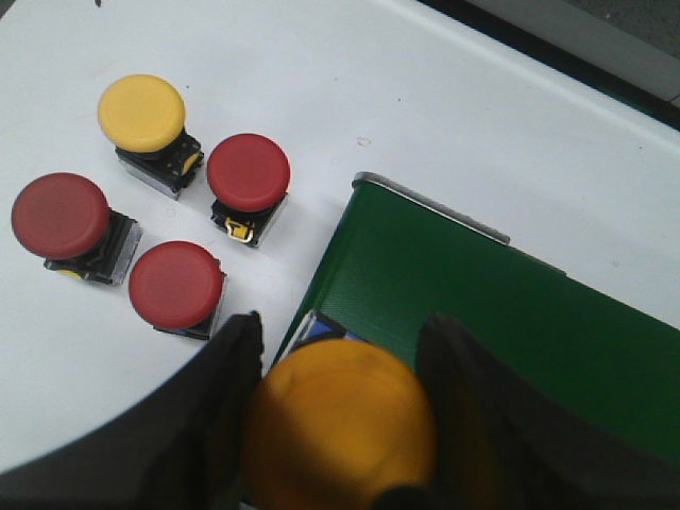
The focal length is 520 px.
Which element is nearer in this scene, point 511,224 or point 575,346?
point 575,346

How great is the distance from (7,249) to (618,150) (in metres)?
0.387

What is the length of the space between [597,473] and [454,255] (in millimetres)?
190

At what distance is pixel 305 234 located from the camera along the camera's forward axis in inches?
12.36

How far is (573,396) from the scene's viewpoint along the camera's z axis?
243 mm

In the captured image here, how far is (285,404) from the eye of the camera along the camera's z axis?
0.100m

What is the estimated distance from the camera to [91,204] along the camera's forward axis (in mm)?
225

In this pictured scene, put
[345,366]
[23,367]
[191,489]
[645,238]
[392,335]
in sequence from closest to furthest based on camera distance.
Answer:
[191,489]
[345,366]
[392,335]
[23,367]
[645,238]

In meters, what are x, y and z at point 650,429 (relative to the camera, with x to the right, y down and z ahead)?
(0.144, 0.092, 0.244)

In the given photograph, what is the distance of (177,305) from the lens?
22.0 centimetres

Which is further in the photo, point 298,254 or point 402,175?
point 402,175

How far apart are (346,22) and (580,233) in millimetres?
210

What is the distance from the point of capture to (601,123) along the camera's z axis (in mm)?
367

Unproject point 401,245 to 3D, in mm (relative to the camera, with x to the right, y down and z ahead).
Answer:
(29, 7, 248)

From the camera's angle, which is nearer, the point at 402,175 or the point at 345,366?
the point at 345,366

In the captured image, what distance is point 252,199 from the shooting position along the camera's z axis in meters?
0.237

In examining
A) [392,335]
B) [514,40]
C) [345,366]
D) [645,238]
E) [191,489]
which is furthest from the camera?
[514,40]

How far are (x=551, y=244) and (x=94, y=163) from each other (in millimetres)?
285

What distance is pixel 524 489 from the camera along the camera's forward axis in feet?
0.233

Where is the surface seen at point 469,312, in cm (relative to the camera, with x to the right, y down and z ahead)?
(6.0, 3.8, 24.5)

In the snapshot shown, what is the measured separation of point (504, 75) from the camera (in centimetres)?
36.6

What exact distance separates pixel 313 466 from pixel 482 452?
0.098 feet
